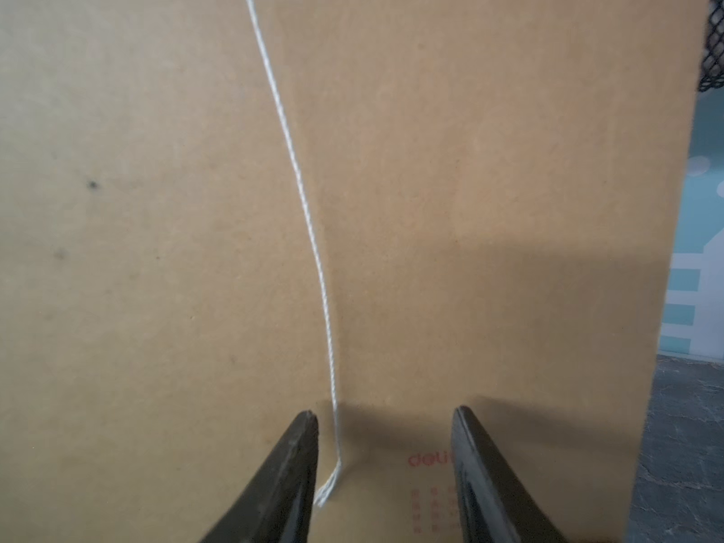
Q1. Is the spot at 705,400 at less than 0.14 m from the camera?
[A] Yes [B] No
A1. B

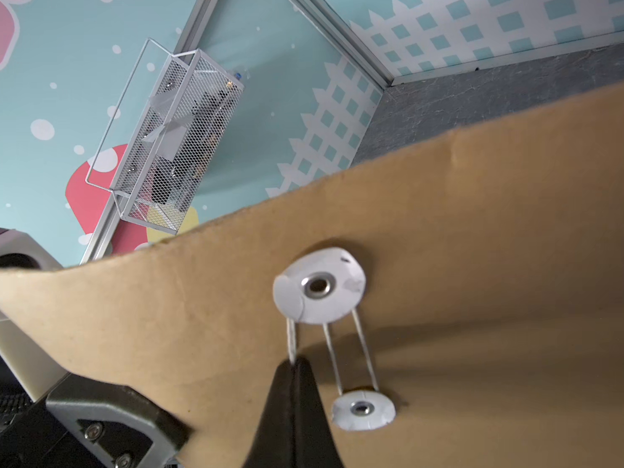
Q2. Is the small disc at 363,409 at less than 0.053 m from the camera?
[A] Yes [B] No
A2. B

